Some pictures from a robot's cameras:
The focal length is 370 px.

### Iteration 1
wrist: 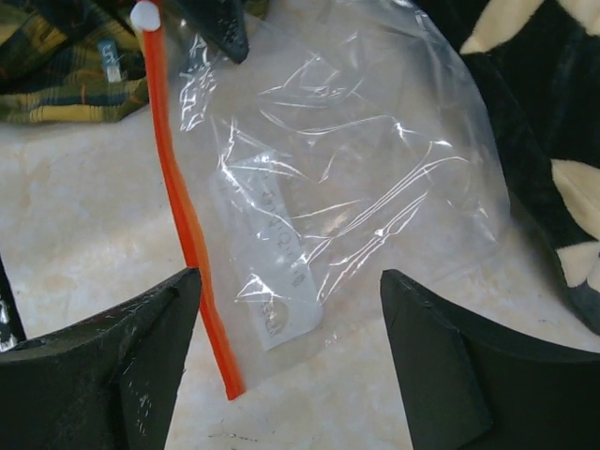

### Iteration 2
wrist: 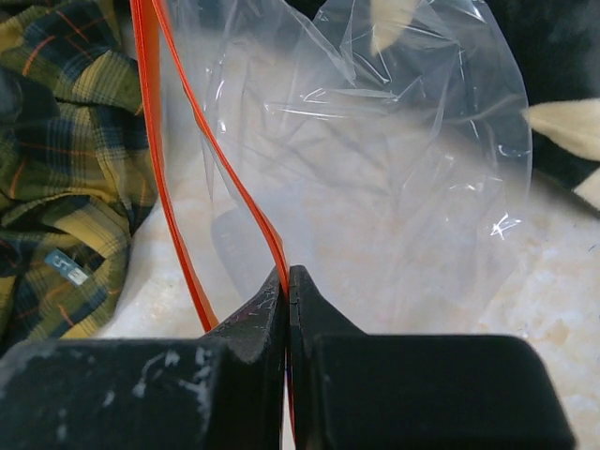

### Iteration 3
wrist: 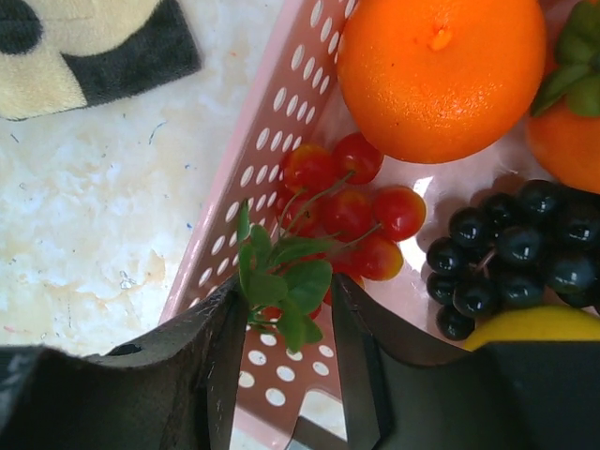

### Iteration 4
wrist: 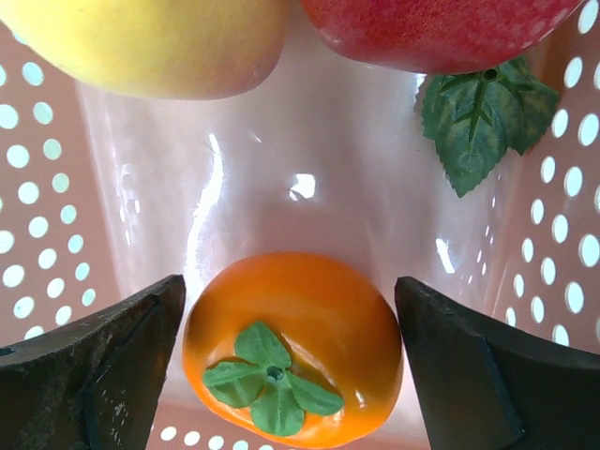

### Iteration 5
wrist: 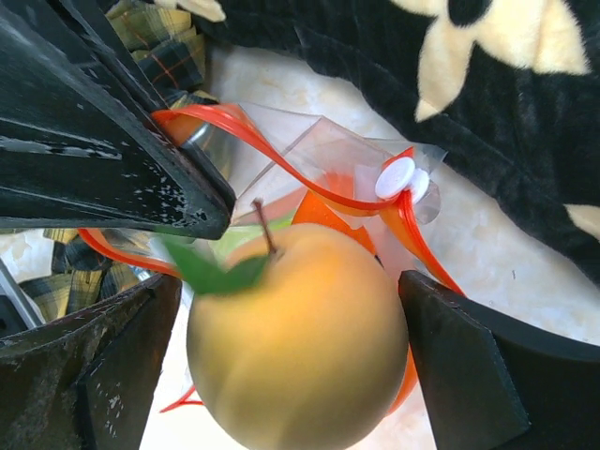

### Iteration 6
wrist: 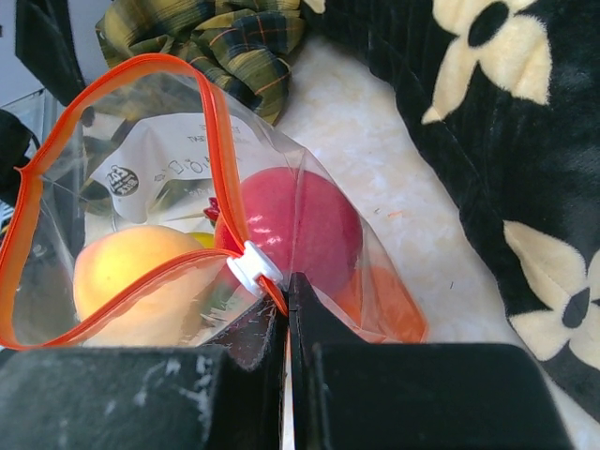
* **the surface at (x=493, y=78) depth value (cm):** 26.9
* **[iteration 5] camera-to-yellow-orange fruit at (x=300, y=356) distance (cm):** 10.5
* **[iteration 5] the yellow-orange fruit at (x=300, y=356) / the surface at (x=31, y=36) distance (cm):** 9.8
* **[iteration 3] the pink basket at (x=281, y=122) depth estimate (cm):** 14.1
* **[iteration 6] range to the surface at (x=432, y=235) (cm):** 36.1
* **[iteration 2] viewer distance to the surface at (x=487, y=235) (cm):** 31.3
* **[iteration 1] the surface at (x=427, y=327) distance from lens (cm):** 10.0
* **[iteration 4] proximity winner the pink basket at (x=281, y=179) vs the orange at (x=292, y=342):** orange
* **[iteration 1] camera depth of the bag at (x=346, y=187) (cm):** 33.4
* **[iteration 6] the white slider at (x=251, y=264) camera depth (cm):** 12.2
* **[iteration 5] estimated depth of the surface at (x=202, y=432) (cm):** 34.1
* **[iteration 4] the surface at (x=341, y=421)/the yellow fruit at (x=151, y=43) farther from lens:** surface at (x=341, y=421)
